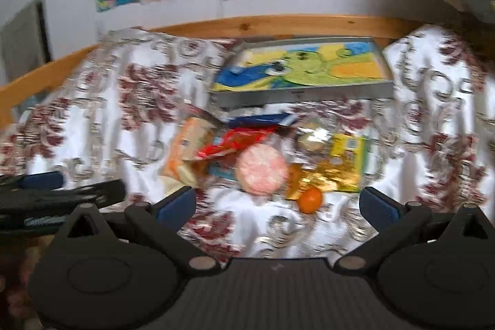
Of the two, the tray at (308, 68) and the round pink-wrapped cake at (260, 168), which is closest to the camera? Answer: The round pink-wrapped cake
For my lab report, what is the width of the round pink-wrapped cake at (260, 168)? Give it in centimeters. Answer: Approximately 7.5 centimetres
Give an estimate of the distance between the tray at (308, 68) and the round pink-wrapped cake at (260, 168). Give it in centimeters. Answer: Approximately 30.3 centimetres
